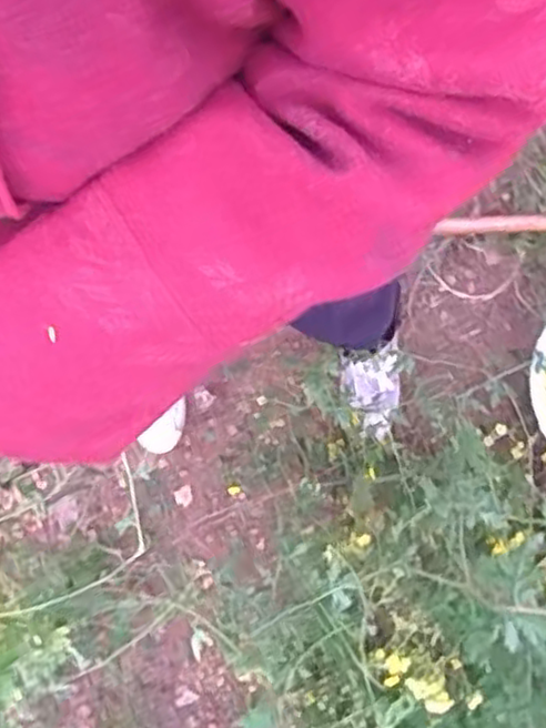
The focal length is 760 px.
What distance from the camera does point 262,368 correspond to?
1302mm

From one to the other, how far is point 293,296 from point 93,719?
4.336 ft

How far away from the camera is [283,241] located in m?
0.25

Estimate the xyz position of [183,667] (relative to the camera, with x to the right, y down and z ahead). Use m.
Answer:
(-0.151, 0.505, 1.389)

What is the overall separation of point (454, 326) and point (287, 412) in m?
0.33

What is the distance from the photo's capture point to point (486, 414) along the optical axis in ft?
3.46

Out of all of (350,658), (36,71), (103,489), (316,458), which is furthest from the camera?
(103,489)

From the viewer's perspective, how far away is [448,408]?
1017mm

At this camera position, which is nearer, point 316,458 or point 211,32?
point 211,32

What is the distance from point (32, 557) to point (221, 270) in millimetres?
1202

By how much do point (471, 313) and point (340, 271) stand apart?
109.7 centimetres

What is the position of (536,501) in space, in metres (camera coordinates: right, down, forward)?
(0.324, 0.163, 0.967)

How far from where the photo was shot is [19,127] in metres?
0.22

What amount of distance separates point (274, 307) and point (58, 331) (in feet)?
0.24

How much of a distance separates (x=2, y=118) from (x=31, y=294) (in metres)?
0.06

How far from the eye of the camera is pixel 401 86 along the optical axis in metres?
0.22

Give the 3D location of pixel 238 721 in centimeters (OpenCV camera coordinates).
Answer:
(-5.7, 58.1, 136.5)

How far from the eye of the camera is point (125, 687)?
1.39 metres

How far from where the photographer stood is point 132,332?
0.26m

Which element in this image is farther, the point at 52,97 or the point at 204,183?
the point at 204,183

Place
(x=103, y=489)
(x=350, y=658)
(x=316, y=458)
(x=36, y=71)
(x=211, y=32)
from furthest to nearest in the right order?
(x=103, y=489)
(x=316, y=458)
(x=350, y=658)
(x=211, y=32)
(x=36, y=71)

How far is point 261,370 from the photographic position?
1.30 metres

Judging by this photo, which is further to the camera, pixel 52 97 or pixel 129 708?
pixel 129 708
